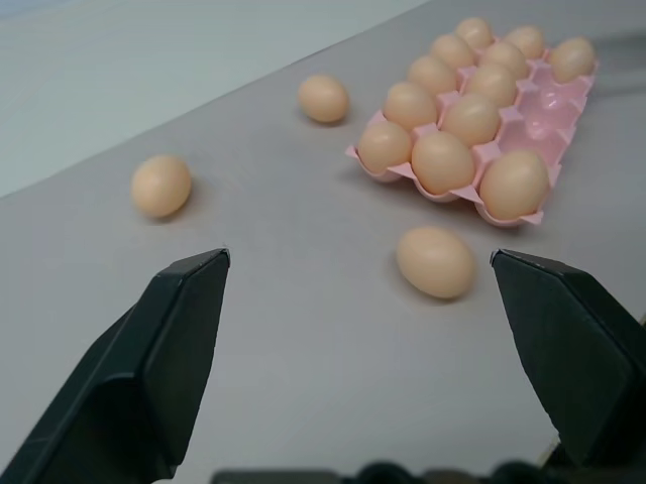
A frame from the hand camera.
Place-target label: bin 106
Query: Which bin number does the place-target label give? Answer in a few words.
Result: Bin 106
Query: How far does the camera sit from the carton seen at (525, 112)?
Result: Looking through the camera, the carton seen at (525, 112) is about 32.3cm away.
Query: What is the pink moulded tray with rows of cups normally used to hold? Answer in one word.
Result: Eggs
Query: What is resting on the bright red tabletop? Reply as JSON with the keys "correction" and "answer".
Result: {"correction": "The tabletop is grey, not bright red.", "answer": "Loose eggs and a tray of eggs"}
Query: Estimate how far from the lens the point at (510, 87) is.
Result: Measured from the camera, the point at (510, 87) is 31.1cm away.
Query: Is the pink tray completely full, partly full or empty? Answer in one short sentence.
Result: The pink tray is partly full, with some of its cups empty.
